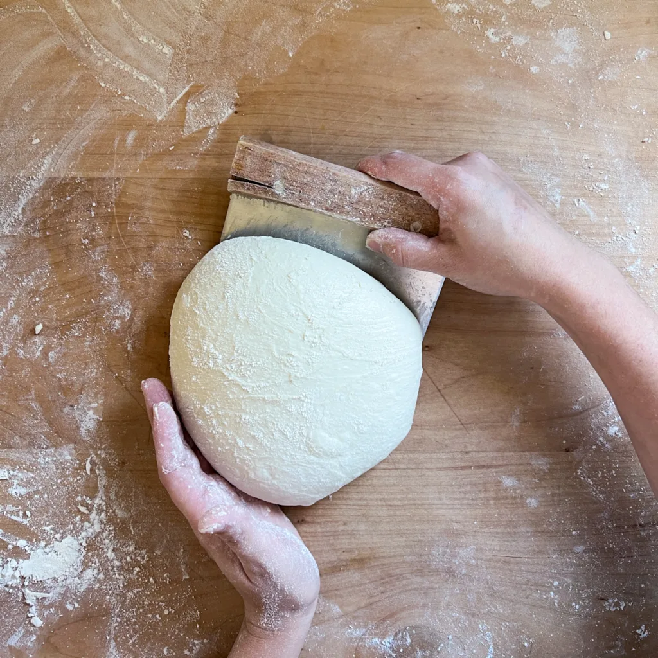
If you measured the wooden handle of scraper at pixel 327,189 with a tape, what would you get along its longest side? In inches, please. Round it. Spell it out. six inches
Could you tell me the width of the dough ball? In inches, please. Round it. Spell it out. seven inches
Range to the dough ball? In inches, please. Round it. Spell it out. eighteen inches
Looking at this picture, how long is the bench scraper at pixel 329,215? In inches, please. Round it. Spell it out. six inches
Guess how far the wooden handle of scraper at pixel 327,189 is from the lens. In inches, please. Round it. Spell it out. nineteen inches
Work out how far the bench scraper at pixel 329,215 is from the camera's viewpoint. In inches, please. Round it. Spell it out. nineteen inches
